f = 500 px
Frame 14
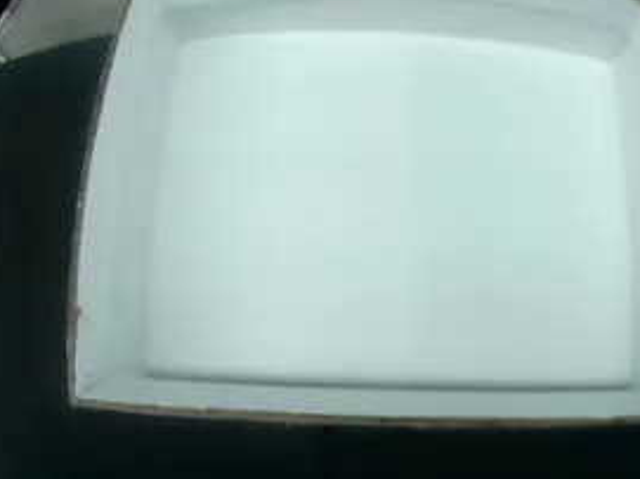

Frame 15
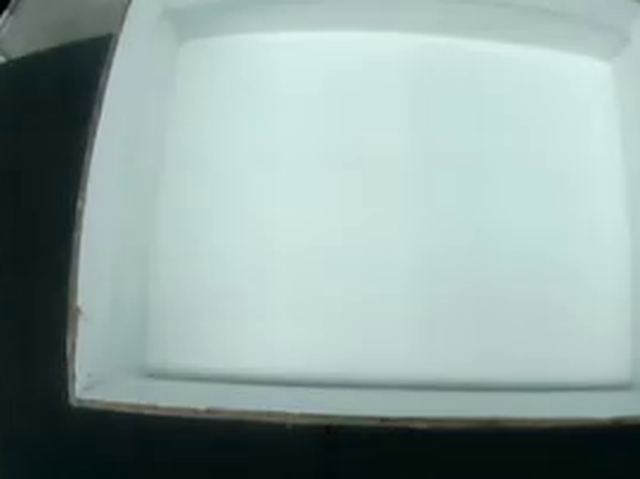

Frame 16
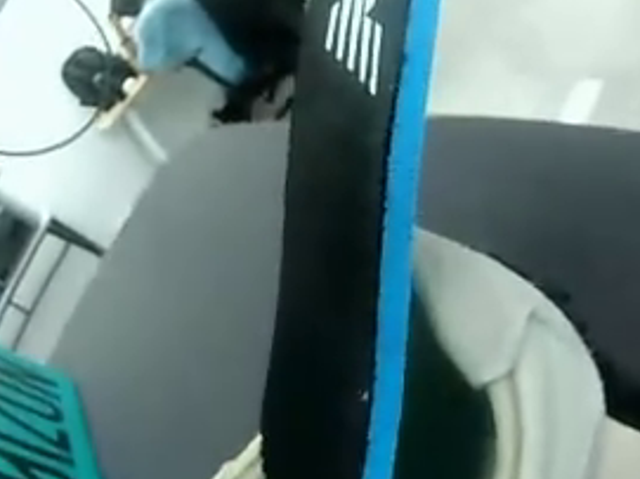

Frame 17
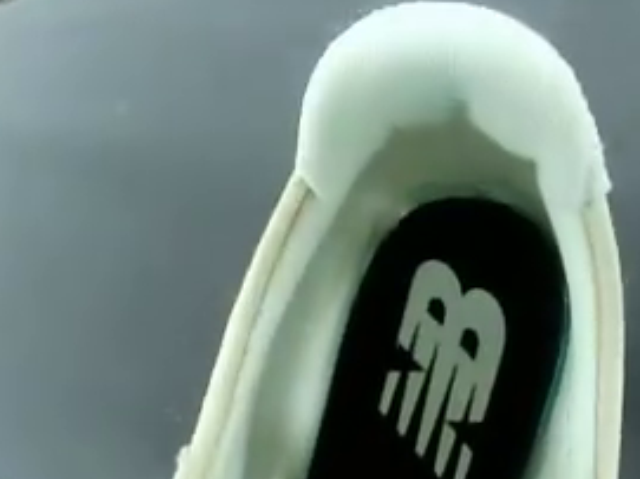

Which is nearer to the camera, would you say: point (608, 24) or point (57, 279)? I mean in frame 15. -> point (608, 24)
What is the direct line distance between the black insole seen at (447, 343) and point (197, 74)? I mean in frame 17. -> 171 mm
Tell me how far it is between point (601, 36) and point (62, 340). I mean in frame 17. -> 274 mm
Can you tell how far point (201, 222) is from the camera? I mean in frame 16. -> 513 mm
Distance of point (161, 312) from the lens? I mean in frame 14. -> 357 mm
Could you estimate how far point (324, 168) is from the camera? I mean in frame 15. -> 367 mm
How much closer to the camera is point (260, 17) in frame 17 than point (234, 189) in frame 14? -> 149 mm
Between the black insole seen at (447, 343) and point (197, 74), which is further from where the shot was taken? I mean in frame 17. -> point (197, 74)
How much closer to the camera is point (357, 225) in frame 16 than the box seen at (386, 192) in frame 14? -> 257 mm
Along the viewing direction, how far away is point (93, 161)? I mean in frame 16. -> 2727 mm
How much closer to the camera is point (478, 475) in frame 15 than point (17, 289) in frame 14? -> 63 mm
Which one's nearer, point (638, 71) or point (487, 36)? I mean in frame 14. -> point (638, 71)
